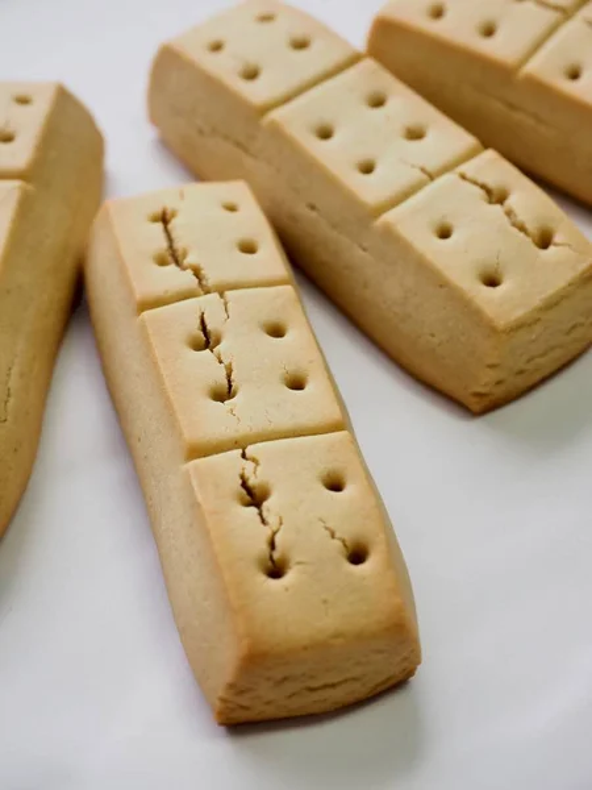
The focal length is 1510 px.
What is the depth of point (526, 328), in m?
0.213
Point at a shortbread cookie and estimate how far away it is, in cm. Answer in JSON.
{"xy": [244, 458], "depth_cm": 19.5}
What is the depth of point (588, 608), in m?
0.200
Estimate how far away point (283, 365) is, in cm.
20.5
